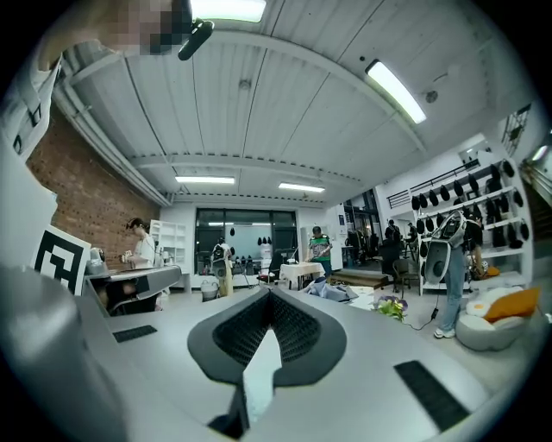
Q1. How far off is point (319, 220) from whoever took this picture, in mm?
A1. ~4715 mm

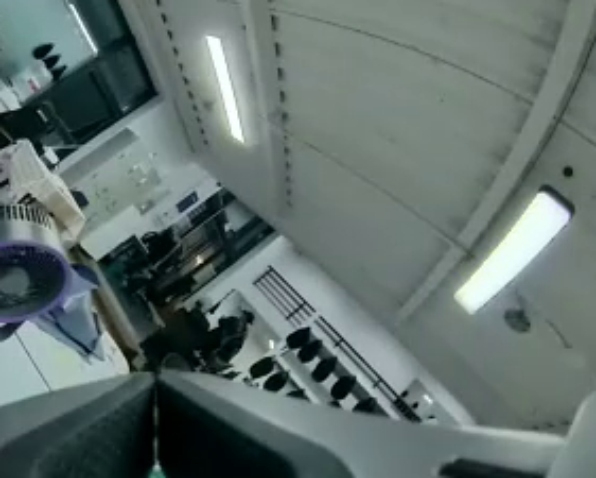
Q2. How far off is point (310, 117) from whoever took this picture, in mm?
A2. ~2833 mm

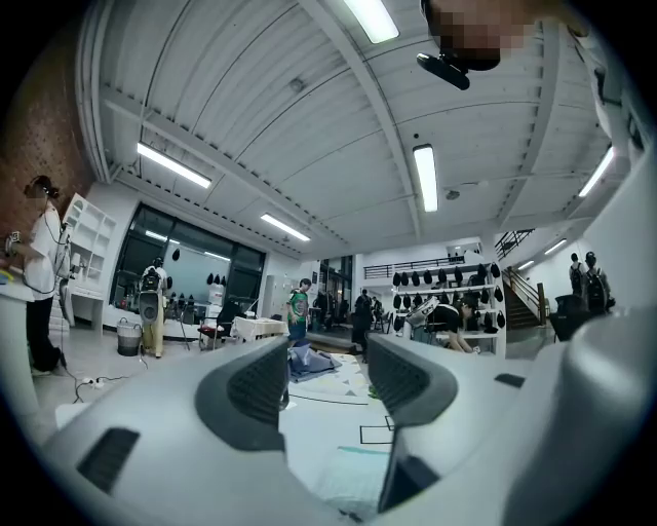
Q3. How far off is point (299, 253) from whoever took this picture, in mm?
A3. ~4862 mm

